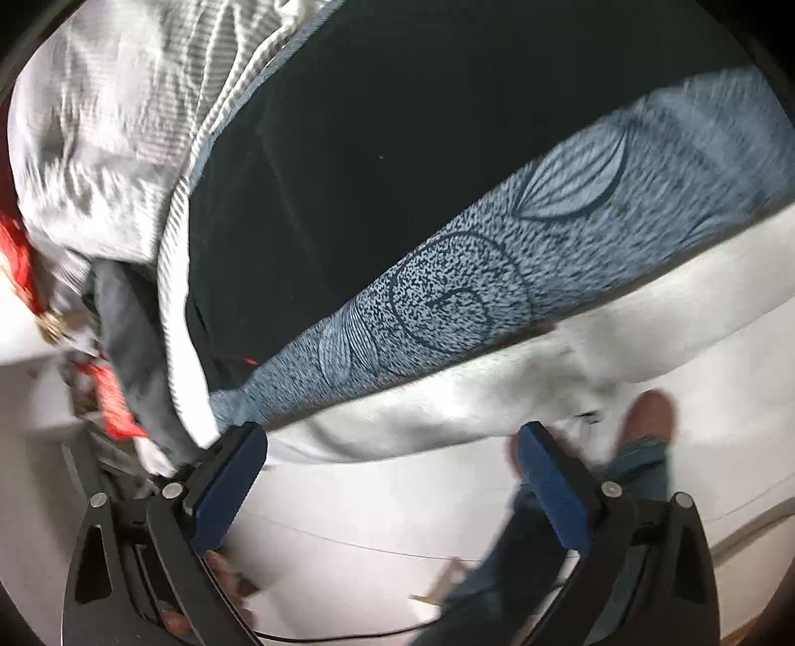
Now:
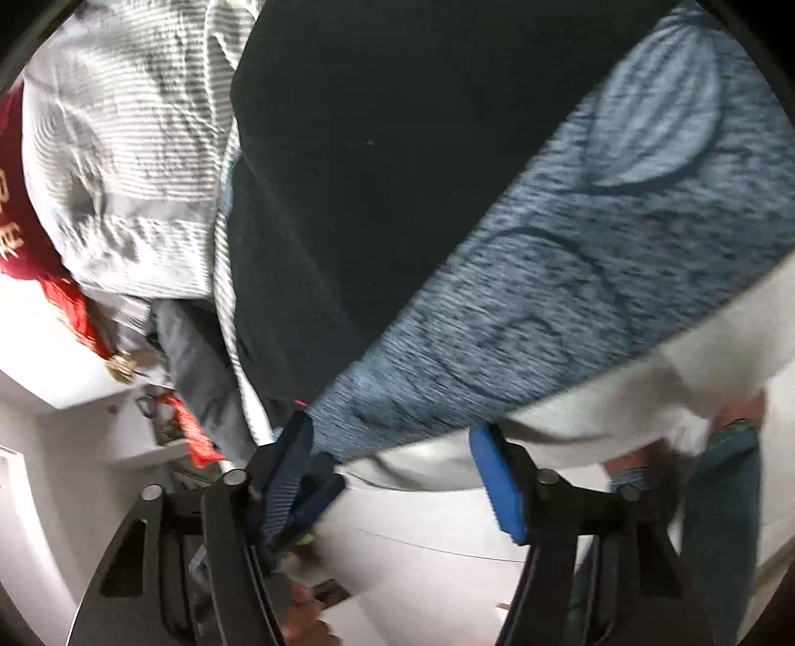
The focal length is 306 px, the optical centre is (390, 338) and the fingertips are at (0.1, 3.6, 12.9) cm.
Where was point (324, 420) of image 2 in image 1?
[279, 373]
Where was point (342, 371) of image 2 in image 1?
[310, 327]
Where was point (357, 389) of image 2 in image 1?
[322, 339]
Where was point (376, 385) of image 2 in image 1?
[341, 335]
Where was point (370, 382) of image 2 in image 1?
[336, 332]
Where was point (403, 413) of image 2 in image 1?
[357, 362]
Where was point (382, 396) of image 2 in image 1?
[343, 345]
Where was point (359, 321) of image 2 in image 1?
[332, 284]
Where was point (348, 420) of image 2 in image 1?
[304, 370]
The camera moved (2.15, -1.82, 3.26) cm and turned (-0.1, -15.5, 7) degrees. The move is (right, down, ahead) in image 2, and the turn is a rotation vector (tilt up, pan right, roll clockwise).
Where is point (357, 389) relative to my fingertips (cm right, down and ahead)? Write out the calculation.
Match in image 1: (322, 339)
Lens distortion: small
Corrected for the turn = (322, 339) rotated by (0.1, 15.5, -7) degrees = (406, 342)
Shift in x = 406 - 357 = 49 px
Pixels from centre = 406 - 390 = 16 px
Depth = (focal length * move right - pixels from centre * move ahead) / shift = (306 * 2.15 - 16 * 3.26) / 49 = (657.9 - 52.16) / 49 = 605.74 / 49 = 12.4 cm
Right of the camera = (x - centre x) * depth / focal length = (357 - 390) * 12.4 / 306 = -1.3 cm
Down from the camera = (y - centre y) * depth / focal length = (389 - 338) * 12.4 / 306 = 2.1 cm
Offset = (right, down, depth) - fingertips = (-1.3, 2.1, 12.4) - (0.1, 3.6, 12.9) = (-1.4, -1.5, -0.5) cm
Between the fingers? maybe
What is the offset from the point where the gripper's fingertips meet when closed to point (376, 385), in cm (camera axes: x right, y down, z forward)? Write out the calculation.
Match in image 1: (341, 335)
Lens distortion: small
Corrected for the turn = (341, 335) rotated by (0.1, 15.5, -7) degrees = (424, 335)
Shift in y = 335 - 385 = -50 px
Pixels from centre = 335 - 338 = -3 px
Depth = (focal length * move down - pixels from centre * move ahead) / shift = (306 * (-1.82) - (-3) * 3.26) / (-50) = (-556.92 - (-9.78)) / (-50) = -547.14 / (-50) = 10.9 cm
Right of the camera = (x - centre x) * depth / focal length = (376 - 390) * 10.9 / 306 = -0.5 cm
Down from the camera = (y - centre y) * depth / focal length = (385 - 338) * 10.9 / 306 = 1.7 cm
Offset = (right, down, depth) - fingertips = (-0.5, 1.7, 10.9) - (0.1, 3.6, 12.9) = (-0.6, -1.9, -2.0) cm
Between the fingers? no
